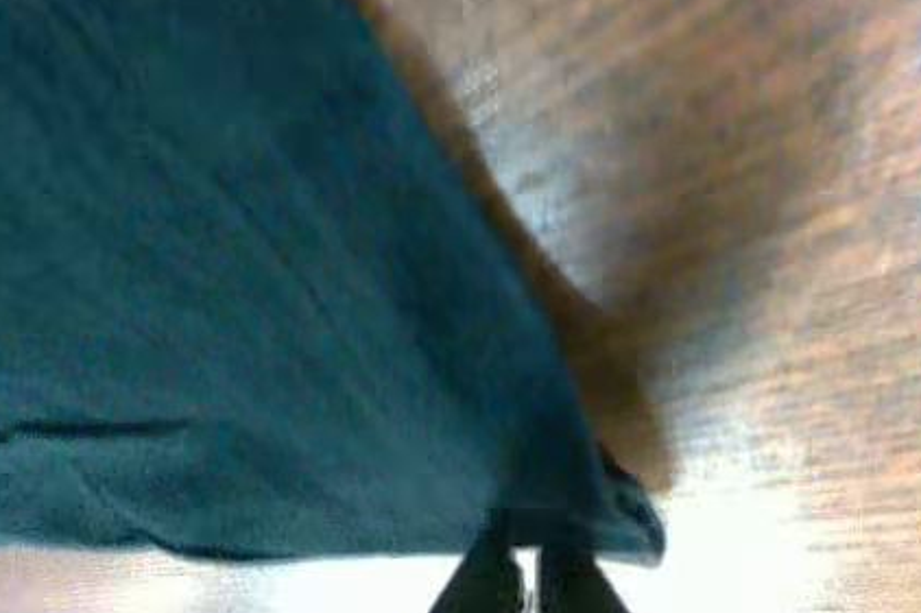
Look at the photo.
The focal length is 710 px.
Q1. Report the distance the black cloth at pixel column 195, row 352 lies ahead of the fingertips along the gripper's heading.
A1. 0.5 centimetres.

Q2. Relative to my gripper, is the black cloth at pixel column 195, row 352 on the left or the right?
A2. Left.

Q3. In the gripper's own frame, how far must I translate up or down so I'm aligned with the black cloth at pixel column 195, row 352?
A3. Up 2.9 centimetres.

